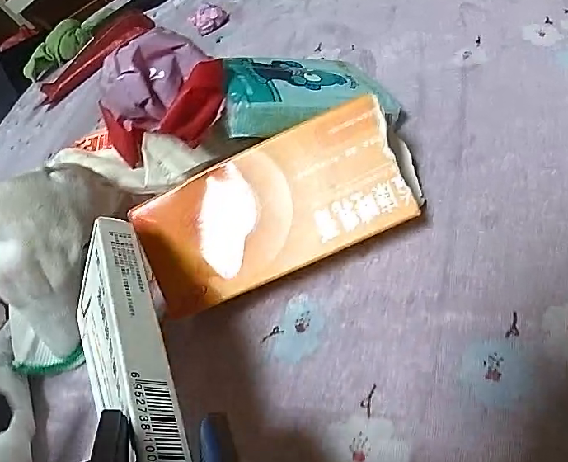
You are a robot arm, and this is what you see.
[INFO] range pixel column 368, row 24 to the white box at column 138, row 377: 254 millimeters
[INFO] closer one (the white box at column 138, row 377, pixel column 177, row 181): The white box at column 138, row 377
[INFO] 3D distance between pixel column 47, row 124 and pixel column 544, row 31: 497 millimeters
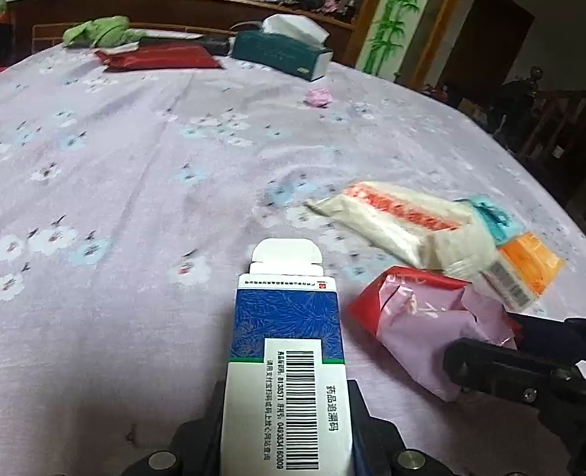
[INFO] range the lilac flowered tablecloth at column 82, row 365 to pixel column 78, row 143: 191 millimeters
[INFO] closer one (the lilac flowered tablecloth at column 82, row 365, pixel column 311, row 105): The lilac flowered tablecloth at column 82, row 365
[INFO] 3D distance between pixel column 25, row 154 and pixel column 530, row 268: 381 millimeters
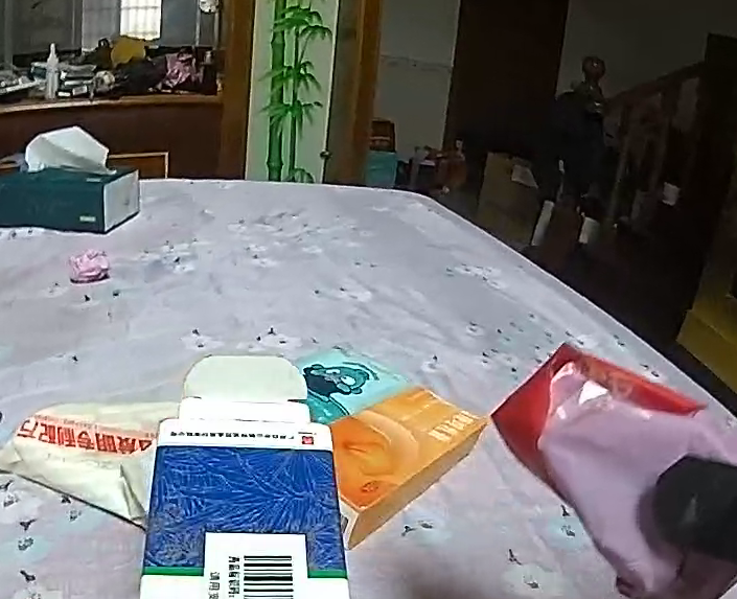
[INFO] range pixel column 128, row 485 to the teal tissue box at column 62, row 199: 428 millimeters
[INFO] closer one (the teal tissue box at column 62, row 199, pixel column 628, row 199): The teal tissue box at column 62, row 199
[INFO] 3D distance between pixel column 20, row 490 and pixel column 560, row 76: 5474 millimeters
